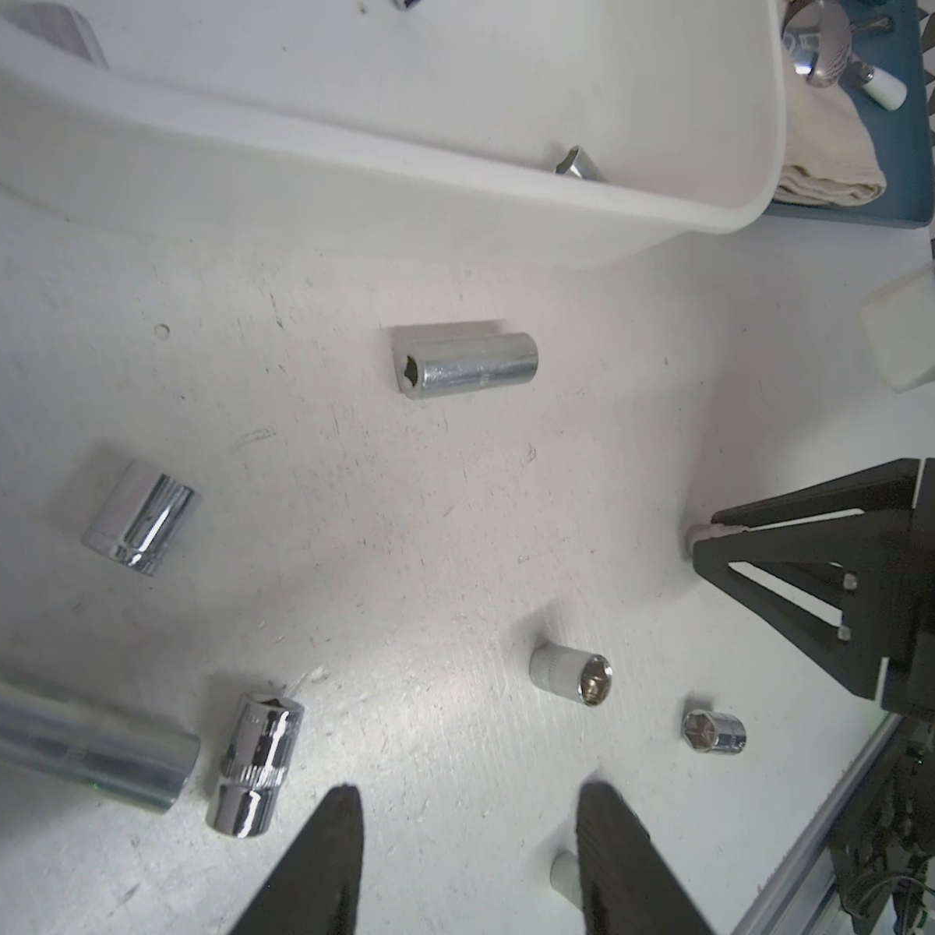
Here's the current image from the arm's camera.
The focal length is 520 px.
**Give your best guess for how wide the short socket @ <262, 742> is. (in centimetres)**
About 1.5 cm

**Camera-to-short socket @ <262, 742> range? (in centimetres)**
About 12.8 cm

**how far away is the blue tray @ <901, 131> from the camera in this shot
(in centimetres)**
About 38.4 cm

